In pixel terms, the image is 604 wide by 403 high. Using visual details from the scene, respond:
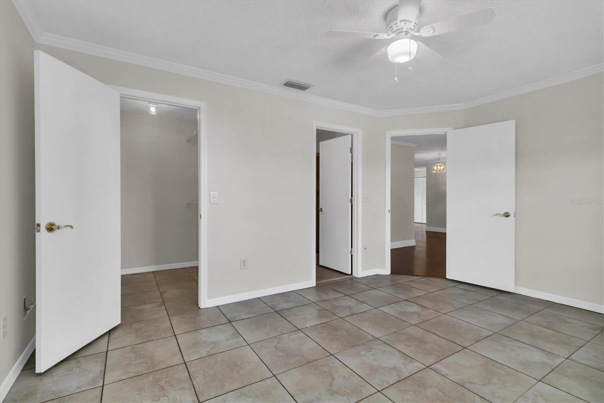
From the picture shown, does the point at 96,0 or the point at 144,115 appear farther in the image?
the point at 144,115

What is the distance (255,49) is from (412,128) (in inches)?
105

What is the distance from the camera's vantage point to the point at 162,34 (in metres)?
2.35

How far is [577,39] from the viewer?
239 centimetres

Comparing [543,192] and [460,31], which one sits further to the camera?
[543,192]

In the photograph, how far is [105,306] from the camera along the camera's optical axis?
239 centimetres

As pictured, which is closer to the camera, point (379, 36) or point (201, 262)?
point (379, 36)

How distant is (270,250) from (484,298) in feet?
8.23

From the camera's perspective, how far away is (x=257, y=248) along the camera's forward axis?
133 inches

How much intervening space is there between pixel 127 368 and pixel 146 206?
9.56 ft

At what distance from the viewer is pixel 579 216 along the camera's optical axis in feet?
10.0

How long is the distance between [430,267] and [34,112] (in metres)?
5.12

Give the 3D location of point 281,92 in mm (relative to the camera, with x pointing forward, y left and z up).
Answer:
(3521, 238, 1278)

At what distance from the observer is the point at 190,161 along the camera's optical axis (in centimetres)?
480

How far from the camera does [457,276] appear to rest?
402cm

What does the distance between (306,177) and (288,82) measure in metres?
1.14

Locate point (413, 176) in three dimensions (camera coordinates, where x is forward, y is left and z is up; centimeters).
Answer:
(707, -264, 59)

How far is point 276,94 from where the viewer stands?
11.5ft

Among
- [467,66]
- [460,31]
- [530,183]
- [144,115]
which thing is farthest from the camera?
[144,115]

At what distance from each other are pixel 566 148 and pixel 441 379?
2839 millimetres

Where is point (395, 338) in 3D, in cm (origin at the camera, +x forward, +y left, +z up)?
(241, -75, -110)

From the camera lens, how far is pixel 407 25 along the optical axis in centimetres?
201

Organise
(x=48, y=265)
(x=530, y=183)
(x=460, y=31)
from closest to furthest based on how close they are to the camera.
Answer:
(x=48, y=265)
(x=460, y=31)
(x=530, y=183)
